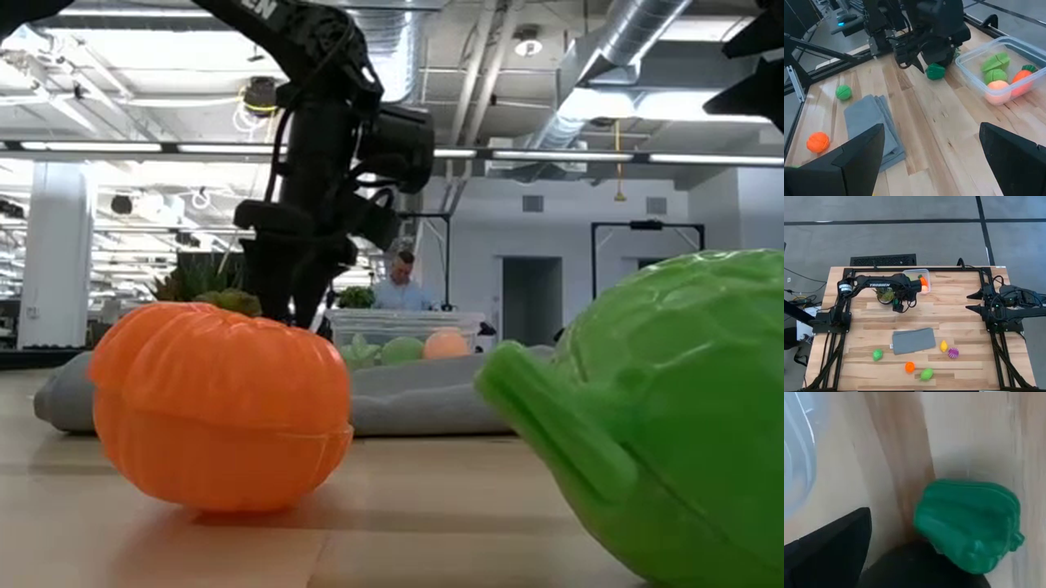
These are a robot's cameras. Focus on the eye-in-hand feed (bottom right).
- Aligning with the dark green toy pepper at pixel column 970, row 524. Lateral correction? Vertical correction?
- Right by 0.7cm / down by 1.1cm
- Determine the axial distance between the fingertips and the dark green toy pepper at pixel column 970, row 524.
- 1.2cm
